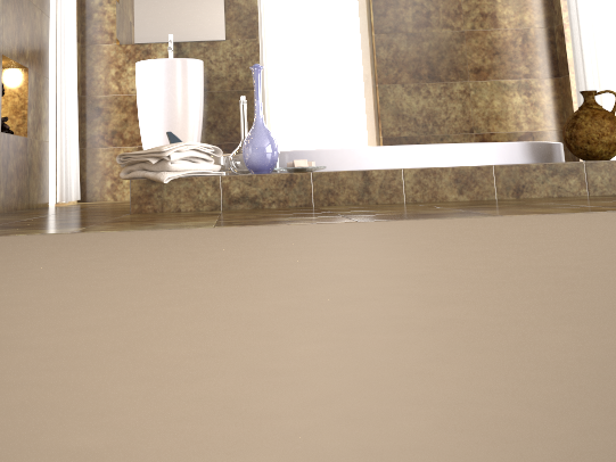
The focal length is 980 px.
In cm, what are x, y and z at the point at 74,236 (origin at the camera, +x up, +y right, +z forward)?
(-1, -51, 221)

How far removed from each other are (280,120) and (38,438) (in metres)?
6.43

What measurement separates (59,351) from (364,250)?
833 millimetres

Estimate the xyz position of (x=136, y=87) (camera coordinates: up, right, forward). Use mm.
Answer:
(957, -1187, 6811)

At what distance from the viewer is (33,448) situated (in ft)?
1.44

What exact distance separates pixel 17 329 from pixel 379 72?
6282 mm

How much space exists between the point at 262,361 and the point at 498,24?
6.66 metres

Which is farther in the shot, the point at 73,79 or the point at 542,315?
the point at 73,79

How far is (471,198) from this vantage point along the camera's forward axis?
148 inches

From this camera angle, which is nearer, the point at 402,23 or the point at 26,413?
the point at 26,413

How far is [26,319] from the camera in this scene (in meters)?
0.85

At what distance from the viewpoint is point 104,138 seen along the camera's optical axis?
681cm

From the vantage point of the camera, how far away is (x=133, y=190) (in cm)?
367

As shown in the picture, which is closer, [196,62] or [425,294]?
[425,294]

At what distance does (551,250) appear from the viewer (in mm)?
1366

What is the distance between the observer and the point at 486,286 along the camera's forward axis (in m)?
0.98

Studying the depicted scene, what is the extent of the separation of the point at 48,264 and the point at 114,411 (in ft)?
3.15

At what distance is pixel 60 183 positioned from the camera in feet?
18.8

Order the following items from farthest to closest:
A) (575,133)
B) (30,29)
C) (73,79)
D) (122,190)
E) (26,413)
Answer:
(122,190), (73,79), (30,29), (575,133), (26,413)

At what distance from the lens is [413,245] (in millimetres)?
1560

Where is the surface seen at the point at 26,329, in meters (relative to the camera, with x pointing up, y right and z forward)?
(-0.07, -0.21, 0.79)

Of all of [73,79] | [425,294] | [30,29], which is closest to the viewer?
[425,294]

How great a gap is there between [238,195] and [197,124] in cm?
292
